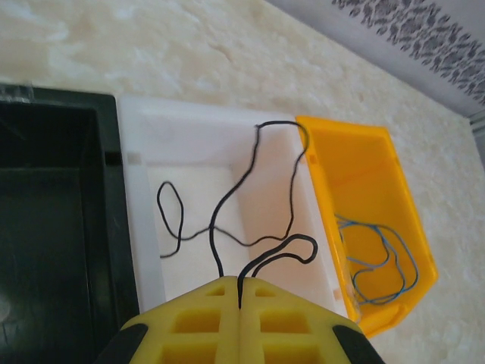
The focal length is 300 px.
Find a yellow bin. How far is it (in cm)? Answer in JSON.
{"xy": [345, 127], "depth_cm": 24.2}
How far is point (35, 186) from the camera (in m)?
0.18
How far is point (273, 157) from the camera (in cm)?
21.6
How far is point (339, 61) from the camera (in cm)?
42.5
